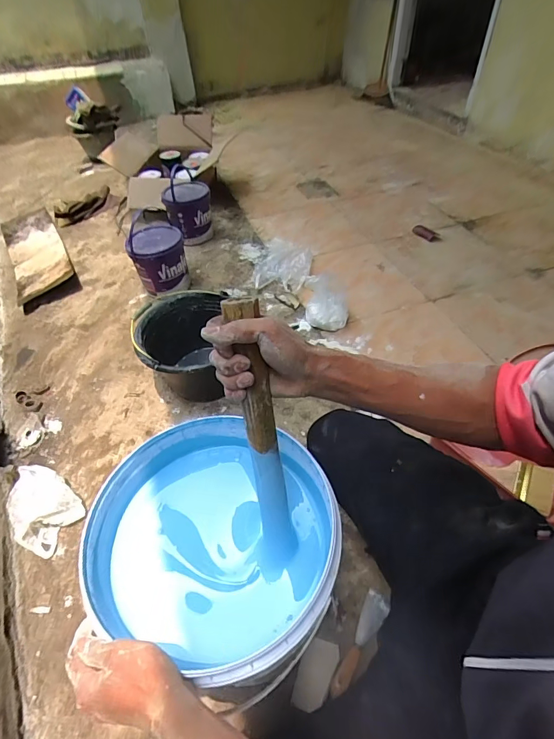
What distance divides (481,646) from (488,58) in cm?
261.3

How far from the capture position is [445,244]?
1.564 metres

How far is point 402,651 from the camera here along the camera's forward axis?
469 millimetres

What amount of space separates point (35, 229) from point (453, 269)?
176.2 centimetres

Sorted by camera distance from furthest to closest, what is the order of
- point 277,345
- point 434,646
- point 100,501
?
1. point 100,501
2. point 434,646
3. point 277,345

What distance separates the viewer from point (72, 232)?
68.56 inches

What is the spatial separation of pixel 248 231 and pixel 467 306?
3.079ft

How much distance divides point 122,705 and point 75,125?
8.500 feet

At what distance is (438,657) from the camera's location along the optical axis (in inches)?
17.74

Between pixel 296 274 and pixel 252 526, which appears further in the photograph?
pixel 296 274

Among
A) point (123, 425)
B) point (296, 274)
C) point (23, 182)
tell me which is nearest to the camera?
point (123, 425)

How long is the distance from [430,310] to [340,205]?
85.8 cm

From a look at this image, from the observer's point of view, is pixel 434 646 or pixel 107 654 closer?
pixel 107 654

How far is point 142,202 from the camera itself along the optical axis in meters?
1.834

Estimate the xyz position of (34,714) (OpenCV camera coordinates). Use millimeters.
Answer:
(-397, 564, 646)

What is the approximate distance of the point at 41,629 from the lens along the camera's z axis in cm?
73.0

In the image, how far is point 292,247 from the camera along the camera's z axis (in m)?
1.538

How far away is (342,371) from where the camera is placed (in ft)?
1.330

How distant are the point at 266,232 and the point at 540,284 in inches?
41.57

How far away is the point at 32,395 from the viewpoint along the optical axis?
1135 mm

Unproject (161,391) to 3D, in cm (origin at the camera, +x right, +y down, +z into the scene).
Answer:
(-32.3, 6.1, 110.7)

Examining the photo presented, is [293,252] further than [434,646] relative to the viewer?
Yes

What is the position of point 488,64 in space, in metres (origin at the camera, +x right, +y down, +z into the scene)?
(1.058, -1.526, 1.978)
